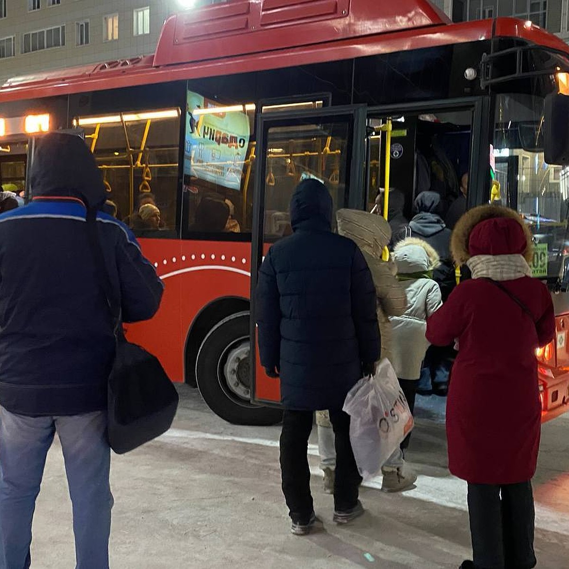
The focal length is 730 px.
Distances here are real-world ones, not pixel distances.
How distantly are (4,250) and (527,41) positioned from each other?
385 cm

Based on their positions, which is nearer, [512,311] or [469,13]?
[512,311]

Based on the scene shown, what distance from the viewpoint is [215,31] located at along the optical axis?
638 cm

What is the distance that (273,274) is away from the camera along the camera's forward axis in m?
3.86

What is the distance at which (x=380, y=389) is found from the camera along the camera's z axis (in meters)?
3.88

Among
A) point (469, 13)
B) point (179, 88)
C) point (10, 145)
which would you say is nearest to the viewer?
point (179, 88)

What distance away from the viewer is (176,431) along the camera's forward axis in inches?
236

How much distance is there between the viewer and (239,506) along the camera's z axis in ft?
14.2

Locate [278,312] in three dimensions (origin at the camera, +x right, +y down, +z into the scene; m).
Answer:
(-0.03, 0.15, 3.88)

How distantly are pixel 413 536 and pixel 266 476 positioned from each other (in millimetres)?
1257

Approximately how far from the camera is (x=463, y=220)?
3.43 meters

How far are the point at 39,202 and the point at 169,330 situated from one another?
3.86 meters

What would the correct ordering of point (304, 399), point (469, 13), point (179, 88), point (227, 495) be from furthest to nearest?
point (469, 13) → point (179, 88) → point (227, 495) → point (304, 399)

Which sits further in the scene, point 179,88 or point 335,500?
point 179,88

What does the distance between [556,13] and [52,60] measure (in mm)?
22604

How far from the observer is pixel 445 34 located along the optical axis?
514cm

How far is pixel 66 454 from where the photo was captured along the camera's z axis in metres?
2.73

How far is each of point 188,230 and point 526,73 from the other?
300cm

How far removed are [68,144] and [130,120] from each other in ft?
13.6

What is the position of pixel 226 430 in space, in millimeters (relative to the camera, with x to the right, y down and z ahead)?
(-482, 1215, 6059)

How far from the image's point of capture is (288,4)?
6082mm

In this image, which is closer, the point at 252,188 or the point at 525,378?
the point at 525,378

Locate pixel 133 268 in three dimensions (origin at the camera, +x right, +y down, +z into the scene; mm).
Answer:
(-568, -60, 2736)
